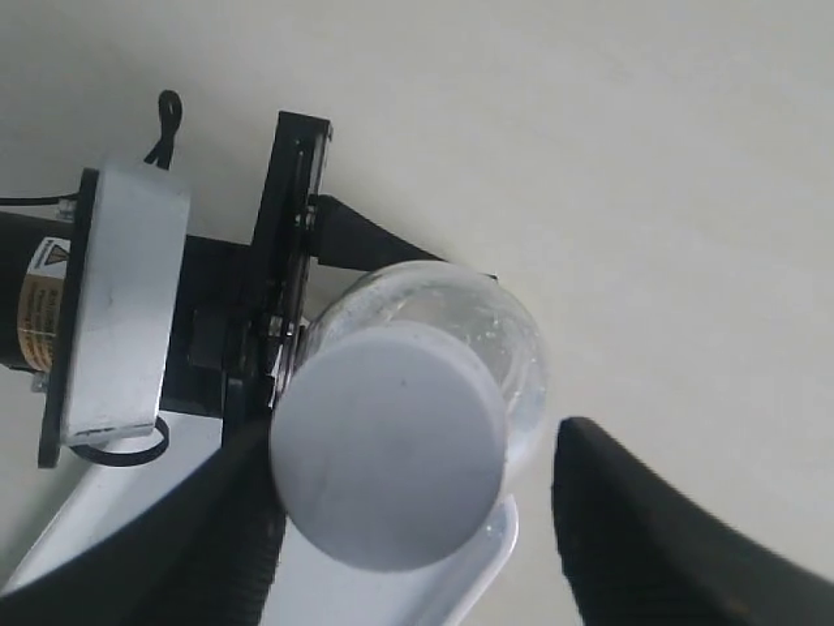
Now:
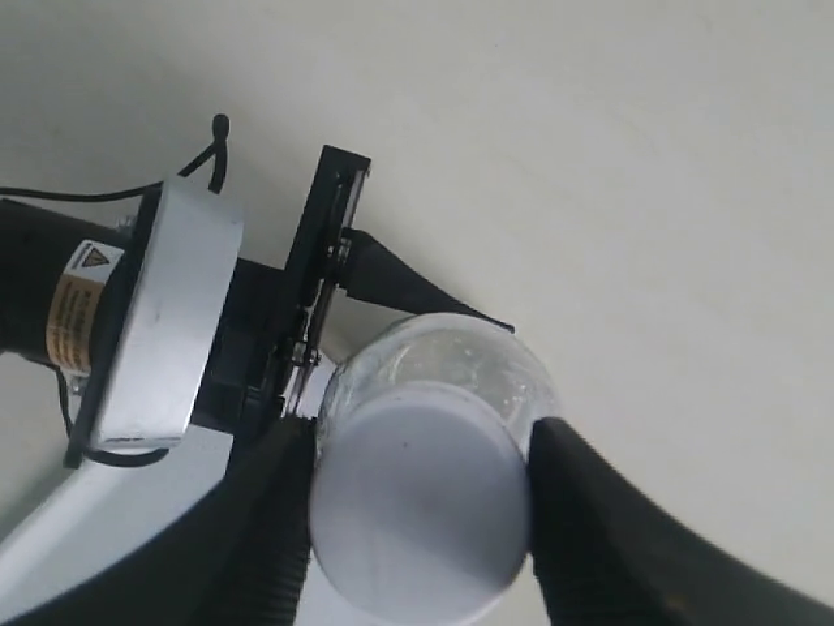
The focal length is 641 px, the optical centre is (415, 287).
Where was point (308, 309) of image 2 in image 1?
[283, 283]
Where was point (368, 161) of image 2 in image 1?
[326, 122]
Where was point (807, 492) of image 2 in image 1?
[819, 411]
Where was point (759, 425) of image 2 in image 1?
[763, 350]
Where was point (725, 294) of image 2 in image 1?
[716, 220]
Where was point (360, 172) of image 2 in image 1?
[320, 136]
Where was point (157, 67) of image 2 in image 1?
[110, 58]
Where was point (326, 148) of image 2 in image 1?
[281, 114]
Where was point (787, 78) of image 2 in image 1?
out of view
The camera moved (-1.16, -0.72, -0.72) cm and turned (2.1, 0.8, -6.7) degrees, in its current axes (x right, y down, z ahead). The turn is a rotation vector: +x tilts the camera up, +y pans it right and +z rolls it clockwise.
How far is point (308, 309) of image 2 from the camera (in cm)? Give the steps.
Match in image 1: (283, 283)
Lens distortion: small
Without the rotation = (283, 283) rotated by (-2.1, -0.8, 6.7) degrees = (274, 291)
Shift in x = 274 - 308 = -34 px
Pixels from centre = 274 - 415 = -141 px
Depth = (focal length * move right - pixels from centre * move ahead) / shift = (641 * (-1.16) - (-141) * (-0.72)) / (-34) = (-743.56 - 101.52) / (-34) = -845.08 / (-34) = 24.9 cm
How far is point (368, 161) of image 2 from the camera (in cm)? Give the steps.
Match in image 1: (326, 122)
Lens distortion: small
Without the rotation = (326, 122) rotated by (-2.1, -0.8, 6.7) degrees = (336, 137)
Shift in x = 336 - 368 = -32 px
Pixels from centre = 336 - 415 = -79 px
Depth = (focal length * move right - pixels from centre * move ahead) / shift = (641 * (-1.16) - (-79) * (-0.72)) / (-32) = (-743.56 - 56.88) / (-32) = -800.44 / (-32) = 25.0 cm
